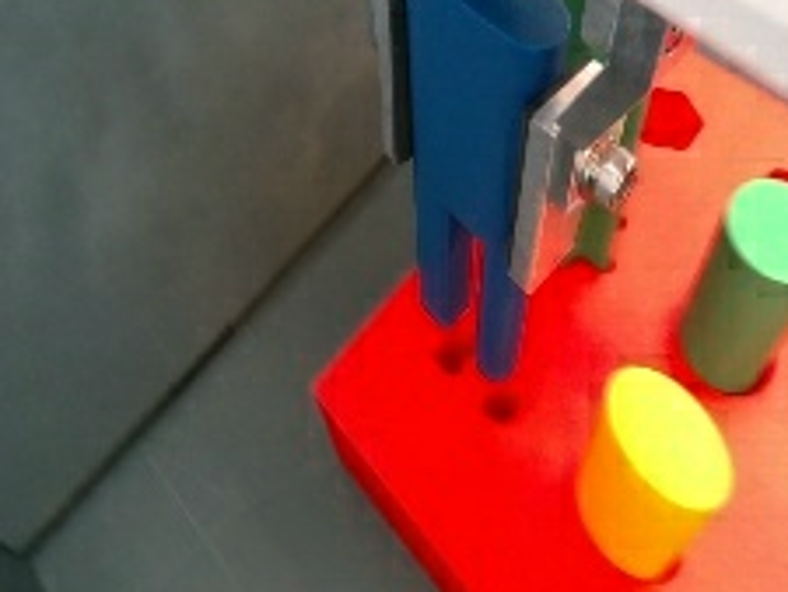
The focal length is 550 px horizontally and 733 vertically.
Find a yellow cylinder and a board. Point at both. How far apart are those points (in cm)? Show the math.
Yellow cylinder: at (656, 467), depth ≈ 13.8 cm
Board: at (439, 481), depth ≈ 19.2 cm
Offset in the image plane ≈ 5.7 cm
Depth offset = 19.2 - 13.8 = 5.4 cm
Total distance = √(offset in the image plane² + depth offset²) = √(5.7² + 5.4²) = 7.9 cm
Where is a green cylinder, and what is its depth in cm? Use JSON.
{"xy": [754, 278], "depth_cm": 16.5}
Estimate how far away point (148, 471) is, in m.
0.25
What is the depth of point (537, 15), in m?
0.11
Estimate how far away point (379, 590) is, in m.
0.22
